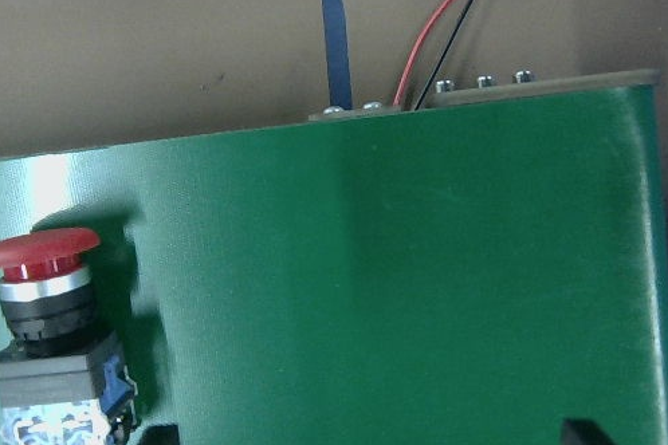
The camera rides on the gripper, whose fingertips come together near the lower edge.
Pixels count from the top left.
Measured against the claw, the red-capped button at pixel (47,252) lies left.
Along where the gripper points, the separation between its tips and the red-capped button at pixel (47,252) is 5.6 centimetres.
In the wrist view, the vertical jog that puts the tool tip in line with the red-capped button at pixel (47,252) is 3.8 centimetres up.
